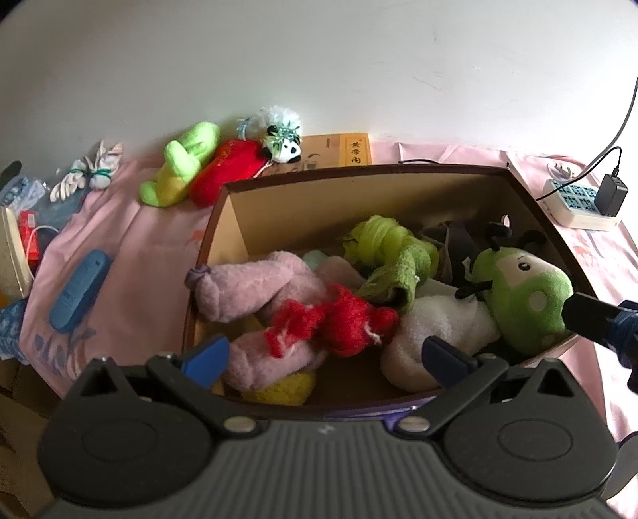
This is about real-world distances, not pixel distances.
A straight line from the spot at (112, 280) to the spot at (359, 143) would be 465 mm long.
A straight line from the spot at (409, 357) to the spot at (462, 309) would be 55 mm long.
A straight line from the spot at (467, 408) to the spot at (82, 315) would be 466 mm long.
